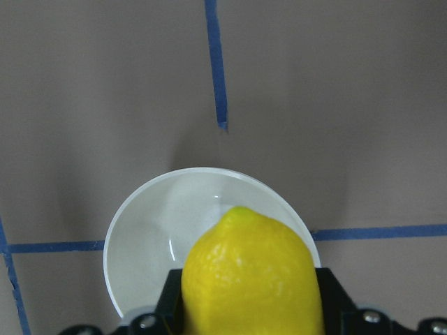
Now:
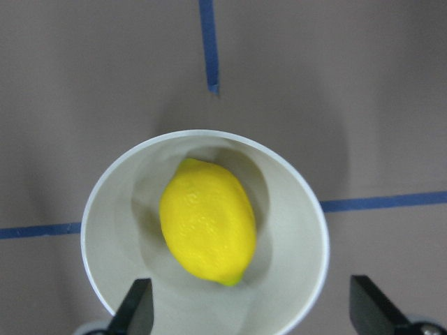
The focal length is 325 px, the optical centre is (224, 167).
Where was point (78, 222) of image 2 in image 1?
[102, 241]
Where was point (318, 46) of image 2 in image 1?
[319, 88]
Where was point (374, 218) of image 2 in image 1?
[374, 248]
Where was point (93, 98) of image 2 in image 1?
[119, 132]
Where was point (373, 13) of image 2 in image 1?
[369, 59]
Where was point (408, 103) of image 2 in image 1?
[405, 140]
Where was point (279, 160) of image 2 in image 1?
[274, 196]
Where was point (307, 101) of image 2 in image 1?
[309, 137]
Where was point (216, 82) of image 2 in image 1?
[225, 120]
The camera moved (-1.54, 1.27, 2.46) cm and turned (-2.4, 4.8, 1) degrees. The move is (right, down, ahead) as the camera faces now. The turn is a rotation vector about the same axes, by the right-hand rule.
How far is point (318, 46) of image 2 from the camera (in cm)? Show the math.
In image 1: (319, 88)
Lens distortion: small
Without the rotation = (319, 88) rotated by (2.4, -4.8, -1) degrees = (289, 74)
Shift in x = 289 - 318 = -29 px
Pixels from centre = 289 - 224 = 65 px
Depth = (focal length * move right - pixels from centre * move ahead) / shift = (325 * (-1.54) - 65 * 2.46) / (-29) = (-500.5 - 159.9) / (-29) = -660.4 / (-29) = 22.8 cm
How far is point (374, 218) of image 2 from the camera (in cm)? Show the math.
In image 1: (374, 248)
Lens distortion: small
Without the rotation = (374, 248) rotated by (2.4, -4.8, -1) degrees = (342, 229)
Shift in x = 342 - 374 = -32 px
Pixels from centre = 342 - 224 = 118 px
Depth = (focal length * move right - pixels from centre * move ahead) / shift = (325 * (-1.54) - 118 * 2.46) / (-32) = (-500.5 - 290.28) / (-32) = -790.78 / (-32) = 24.7 cm
